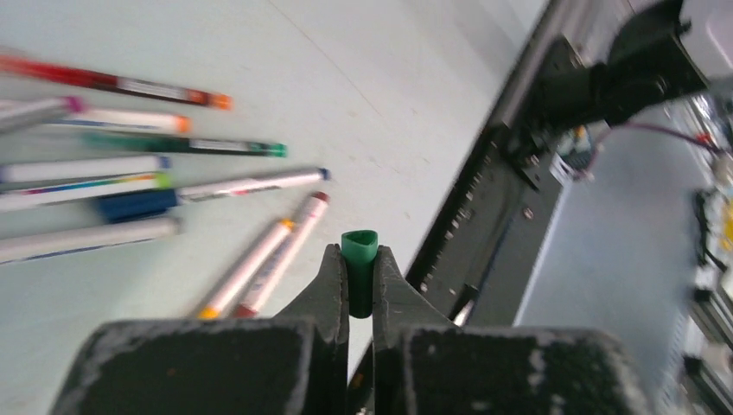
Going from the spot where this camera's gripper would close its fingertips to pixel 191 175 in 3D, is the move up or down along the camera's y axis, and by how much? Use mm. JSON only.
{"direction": "up", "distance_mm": 38}

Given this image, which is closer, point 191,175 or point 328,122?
point 191,175

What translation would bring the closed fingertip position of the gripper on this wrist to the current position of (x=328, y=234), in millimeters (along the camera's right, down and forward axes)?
(-27, 2, 128)

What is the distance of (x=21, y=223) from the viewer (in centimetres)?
18.5

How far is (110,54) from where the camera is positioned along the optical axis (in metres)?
0.212

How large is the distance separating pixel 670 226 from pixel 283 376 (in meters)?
0.740

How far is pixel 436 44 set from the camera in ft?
1.154

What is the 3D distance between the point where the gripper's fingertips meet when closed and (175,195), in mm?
132

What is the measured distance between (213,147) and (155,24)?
0.083 metres

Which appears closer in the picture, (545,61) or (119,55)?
(119,55)

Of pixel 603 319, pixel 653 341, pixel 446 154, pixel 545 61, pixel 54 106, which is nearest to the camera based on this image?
pixel 54 106

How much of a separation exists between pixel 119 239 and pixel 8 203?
4.9 centimetres

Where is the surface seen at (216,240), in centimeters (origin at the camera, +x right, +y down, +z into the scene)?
(-9.7, 2.1, 23.5)

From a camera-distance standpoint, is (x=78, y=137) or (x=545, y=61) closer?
(x=78, y=137)

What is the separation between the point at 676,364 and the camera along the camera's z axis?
1.855 ft

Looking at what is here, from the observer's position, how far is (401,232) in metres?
0.313

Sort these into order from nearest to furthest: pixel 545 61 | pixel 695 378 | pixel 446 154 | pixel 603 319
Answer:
pixel 446 154 < pixel 545 61 < pixel 603 319 < pixel 695 378

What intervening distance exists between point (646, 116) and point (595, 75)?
0.305 m

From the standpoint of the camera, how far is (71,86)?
20.0 cm

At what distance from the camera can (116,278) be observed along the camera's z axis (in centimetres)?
20.5

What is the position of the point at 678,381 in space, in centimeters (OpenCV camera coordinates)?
(47.6, 26.6, 56.6)

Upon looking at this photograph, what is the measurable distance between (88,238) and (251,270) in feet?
0.294

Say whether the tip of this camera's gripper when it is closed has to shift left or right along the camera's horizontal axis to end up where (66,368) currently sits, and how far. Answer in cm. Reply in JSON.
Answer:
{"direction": "left", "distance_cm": 2.4}

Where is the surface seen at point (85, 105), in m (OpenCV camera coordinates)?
(-0.149, -0.054, 0.193)

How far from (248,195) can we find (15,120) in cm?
11.9

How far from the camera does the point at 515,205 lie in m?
0.388

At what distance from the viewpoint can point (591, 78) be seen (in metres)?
0.362
